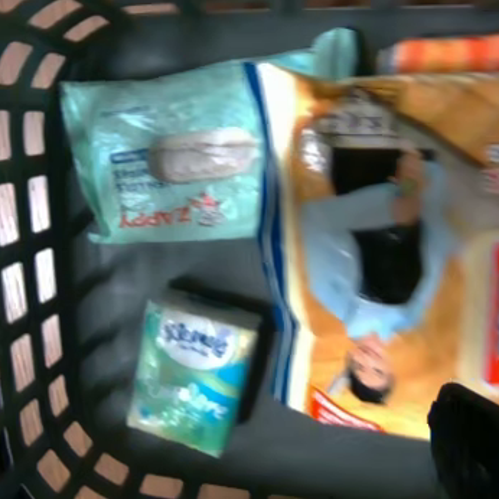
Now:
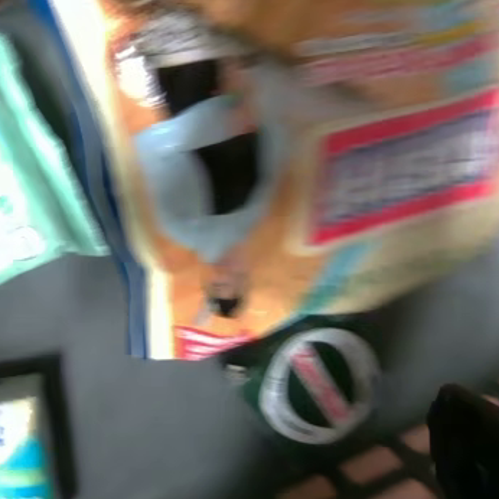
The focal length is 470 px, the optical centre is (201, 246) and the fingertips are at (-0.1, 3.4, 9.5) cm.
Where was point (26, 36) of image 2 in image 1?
[371, 36]
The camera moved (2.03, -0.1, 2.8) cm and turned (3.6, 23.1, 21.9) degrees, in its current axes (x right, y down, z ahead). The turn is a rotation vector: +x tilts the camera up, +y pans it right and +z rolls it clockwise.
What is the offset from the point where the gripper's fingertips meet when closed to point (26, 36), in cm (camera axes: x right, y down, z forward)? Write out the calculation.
Match in image 1: (371, 36)
Lens distortion: small
With the camera's turn undone = (371, 36) rotated by (-3.6, -23.1, -21.9) degrees = (98, 65)
Shift in x = 98 - 26 = 72 px
Pixels from centre = 98 - 201 = -103 px
Depth = (focal length * move right - pixels from centre * move ahead) / shift = (470 * 2.03 - (-103) * 2.8) / 72 = (954.1 - (-288.4)) / 72 = 1242.5 / 72 = 17.3 cm
Right of the camera = (x - centre x) * depth / focal length = (26 - 201) * 17.3 / 470 = -6.4 cm
Down from the camera = (y - centre y) * depth / focal length = (36 - 246) * 17.3 / 470 = -7.7 cm
From the fingertips = (right, down, depth) - fingertips = (-6.4, -7.7, 17.3) - (-0.1, 3.4, 9.5) = (-6.3, -11.1, 7.8) cm
Between the fingers? no
